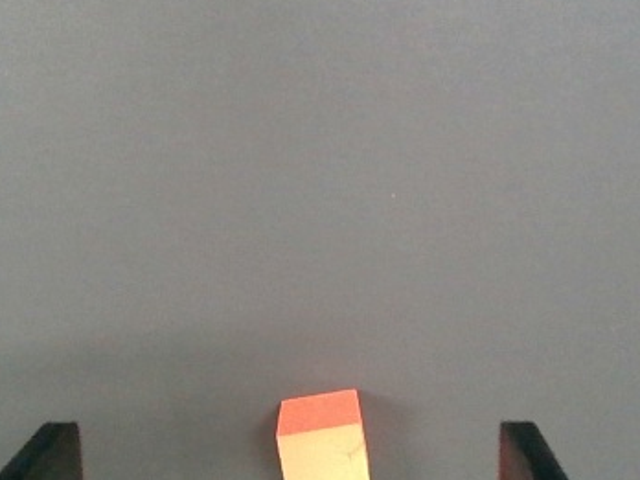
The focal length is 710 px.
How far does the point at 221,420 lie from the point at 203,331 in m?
0.074

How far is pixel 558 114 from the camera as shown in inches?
20.67

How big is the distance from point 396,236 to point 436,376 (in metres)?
0.117

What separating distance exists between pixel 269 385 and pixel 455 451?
158 millimetres

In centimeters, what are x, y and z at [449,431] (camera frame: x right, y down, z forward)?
(10.3, 15.2, 57.6)

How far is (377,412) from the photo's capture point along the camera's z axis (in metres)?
0.574

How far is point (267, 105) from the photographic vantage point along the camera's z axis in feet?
1.723

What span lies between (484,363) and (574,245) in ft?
0.378

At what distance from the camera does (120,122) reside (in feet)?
1.735

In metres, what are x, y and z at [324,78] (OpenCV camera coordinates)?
(0.003, -0.120, 0.521)

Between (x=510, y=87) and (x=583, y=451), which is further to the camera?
(x=583, y=451)

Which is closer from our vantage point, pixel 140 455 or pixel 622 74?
pixel 622 74

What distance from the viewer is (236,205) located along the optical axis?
54.1 cm

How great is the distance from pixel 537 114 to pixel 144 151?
0.296 m

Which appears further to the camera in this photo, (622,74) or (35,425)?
(35,425)

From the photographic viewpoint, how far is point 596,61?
1.695 ft

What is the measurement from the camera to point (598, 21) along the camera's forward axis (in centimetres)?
51.1

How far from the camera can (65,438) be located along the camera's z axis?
15.2 centimetres

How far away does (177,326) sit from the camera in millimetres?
561

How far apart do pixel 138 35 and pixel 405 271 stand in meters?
0.267

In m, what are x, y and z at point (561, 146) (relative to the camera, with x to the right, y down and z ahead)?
(0.181, -0.071, 0.530)
